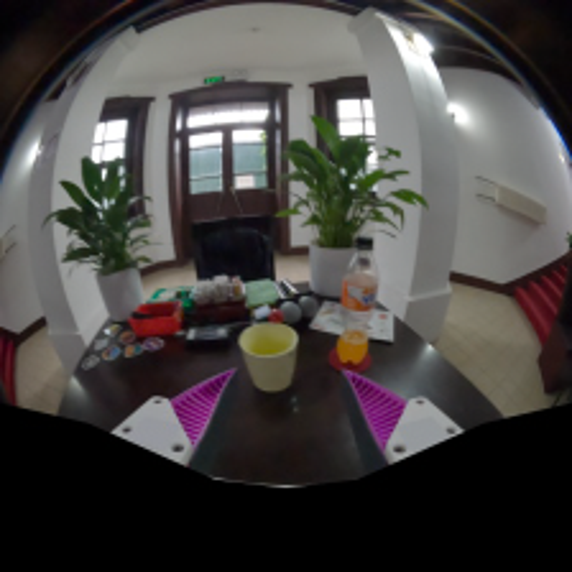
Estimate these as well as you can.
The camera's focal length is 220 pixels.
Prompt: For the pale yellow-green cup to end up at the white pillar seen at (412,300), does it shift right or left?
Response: Right

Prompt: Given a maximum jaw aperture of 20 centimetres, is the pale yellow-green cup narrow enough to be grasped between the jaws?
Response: Yep

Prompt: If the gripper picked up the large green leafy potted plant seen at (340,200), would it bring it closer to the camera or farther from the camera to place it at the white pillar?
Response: Farther

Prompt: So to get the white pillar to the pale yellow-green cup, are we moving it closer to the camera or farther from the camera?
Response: Closer

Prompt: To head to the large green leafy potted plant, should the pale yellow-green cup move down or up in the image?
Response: Up

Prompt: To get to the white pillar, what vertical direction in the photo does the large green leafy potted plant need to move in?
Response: Down

